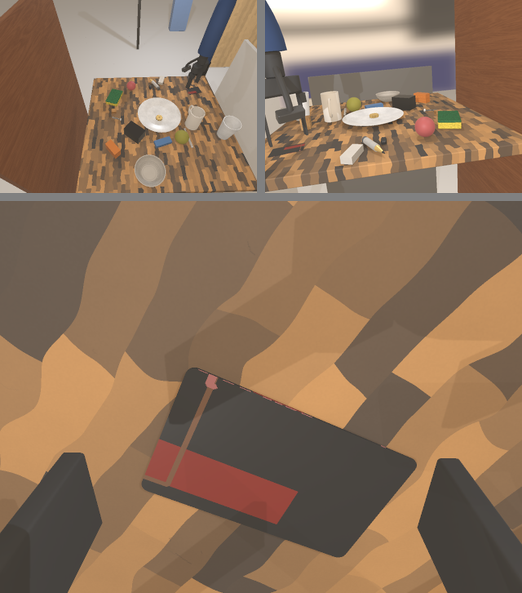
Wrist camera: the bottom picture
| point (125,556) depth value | 6.1in |
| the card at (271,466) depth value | 5.2in |
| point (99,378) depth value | 4.6in |
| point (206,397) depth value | 4.7in |
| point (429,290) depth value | 4.1in |
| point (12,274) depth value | 4.1in |
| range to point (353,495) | 5.4in |
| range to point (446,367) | 4.5in |
